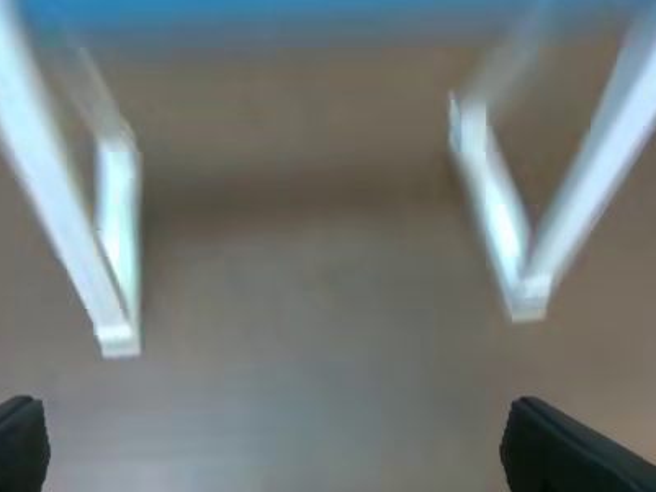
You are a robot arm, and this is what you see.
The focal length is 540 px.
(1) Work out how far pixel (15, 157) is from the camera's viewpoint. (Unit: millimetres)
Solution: 222mm
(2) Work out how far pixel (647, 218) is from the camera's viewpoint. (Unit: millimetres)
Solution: 433mm
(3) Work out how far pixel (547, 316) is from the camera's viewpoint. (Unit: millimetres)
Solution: 388mm
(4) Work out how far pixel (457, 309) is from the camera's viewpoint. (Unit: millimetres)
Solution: 383mm
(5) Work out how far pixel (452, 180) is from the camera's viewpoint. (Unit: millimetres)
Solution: 431mm
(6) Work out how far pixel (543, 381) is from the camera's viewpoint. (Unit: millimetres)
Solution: 367mm
